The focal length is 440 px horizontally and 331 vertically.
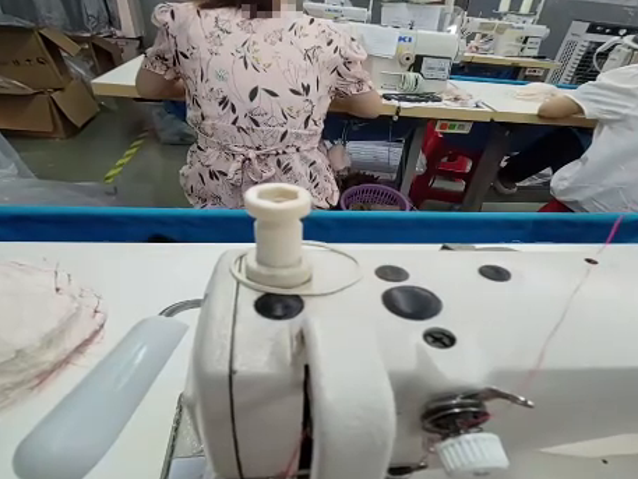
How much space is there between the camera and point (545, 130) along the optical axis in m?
1.520

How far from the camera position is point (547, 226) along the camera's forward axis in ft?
2.161

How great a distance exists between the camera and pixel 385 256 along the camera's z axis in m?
0.145

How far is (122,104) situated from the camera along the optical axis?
10.424ft

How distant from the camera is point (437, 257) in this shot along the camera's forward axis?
146mm

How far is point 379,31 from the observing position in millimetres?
1247

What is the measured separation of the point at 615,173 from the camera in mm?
1174

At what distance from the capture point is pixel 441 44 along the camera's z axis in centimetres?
127.1

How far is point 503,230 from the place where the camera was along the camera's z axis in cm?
64.2
